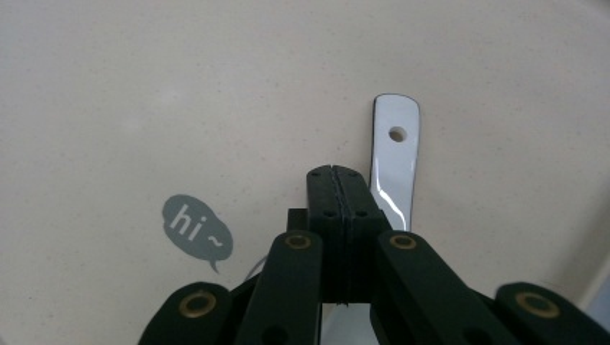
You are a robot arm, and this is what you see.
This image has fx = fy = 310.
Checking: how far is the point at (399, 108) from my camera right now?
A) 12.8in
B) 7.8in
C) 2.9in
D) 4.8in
D
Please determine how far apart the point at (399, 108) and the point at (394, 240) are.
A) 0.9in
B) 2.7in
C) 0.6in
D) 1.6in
B
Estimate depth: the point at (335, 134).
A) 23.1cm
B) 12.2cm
B
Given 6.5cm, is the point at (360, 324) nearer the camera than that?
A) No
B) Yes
A
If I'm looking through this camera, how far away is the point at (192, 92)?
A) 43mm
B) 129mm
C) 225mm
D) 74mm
B
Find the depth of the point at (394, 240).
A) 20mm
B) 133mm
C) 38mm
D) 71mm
D
